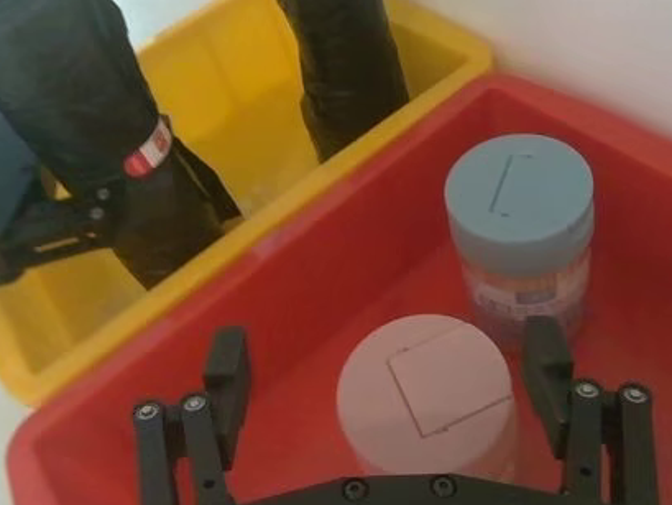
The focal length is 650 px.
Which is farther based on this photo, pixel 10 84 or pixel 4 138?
pixel 4 138

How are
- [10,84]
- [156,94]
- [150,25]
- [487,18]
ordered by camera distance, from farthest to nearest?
[150,25] > [156,94] > [487,18] > [10,84]

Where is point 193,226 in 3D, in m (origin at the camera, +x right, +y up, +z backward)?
(-0.063, 0.012, -0.288)

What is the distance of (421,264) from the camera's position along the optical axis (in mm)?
303

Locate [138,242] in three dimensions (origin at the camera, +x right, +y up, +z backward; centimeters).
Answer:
(-8.3, 0.4, -27.7)

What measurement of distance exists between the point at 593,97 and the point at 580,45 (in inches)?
0.94

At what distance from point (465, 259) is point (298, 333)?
0.09m

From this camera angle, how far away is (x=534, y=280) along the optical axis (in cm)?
21.7

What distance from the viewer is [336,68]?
0.941 feet

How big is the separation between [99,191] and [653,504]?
0.21 metres

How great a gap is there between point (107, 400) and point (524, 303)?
0.15m

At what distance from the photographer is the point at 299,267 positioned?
10.12 inches

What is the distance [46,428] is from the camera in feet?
0.72

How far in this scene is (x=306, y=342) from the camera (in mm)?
284

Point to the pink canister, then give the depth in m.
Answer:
(426, 403), 0.179 m

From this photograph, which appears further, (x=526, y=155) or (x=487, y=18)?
(x=487, y=18)

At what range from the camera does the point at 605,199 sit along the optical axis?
0.837 feet

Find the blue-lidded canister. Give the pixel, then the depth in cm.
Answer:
(521,227), 20.5 cm

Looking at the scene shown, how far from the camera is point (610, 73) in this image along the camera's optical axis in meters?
0.25
